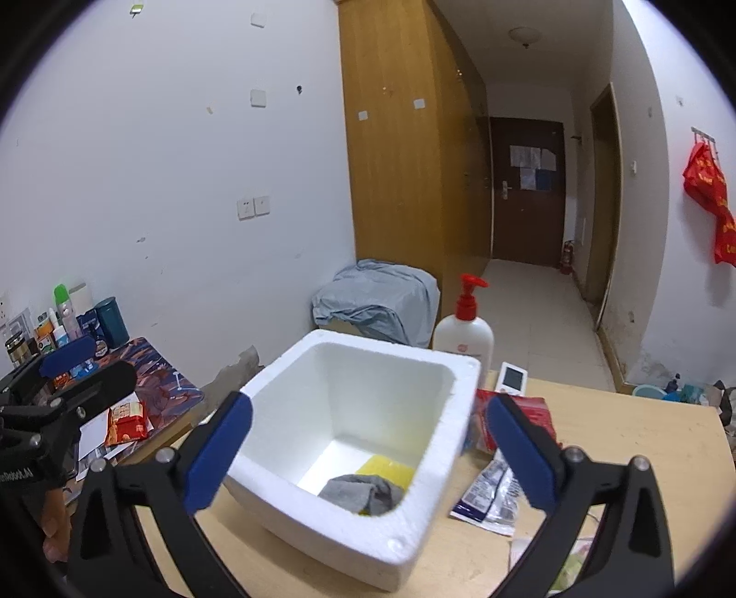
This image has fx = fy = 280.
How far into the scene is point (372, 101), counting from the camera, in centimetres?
132.2 centimetres
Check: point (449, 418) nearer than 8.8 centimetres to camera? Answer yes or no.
no
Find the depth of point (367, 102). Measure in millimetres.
1339 millimetres
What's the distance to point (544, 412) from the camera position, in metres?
0.297 metres
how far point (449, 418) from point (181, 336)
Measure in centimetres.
105.3 centimetres
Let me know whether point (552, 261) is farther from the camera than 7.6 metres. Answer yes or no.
no
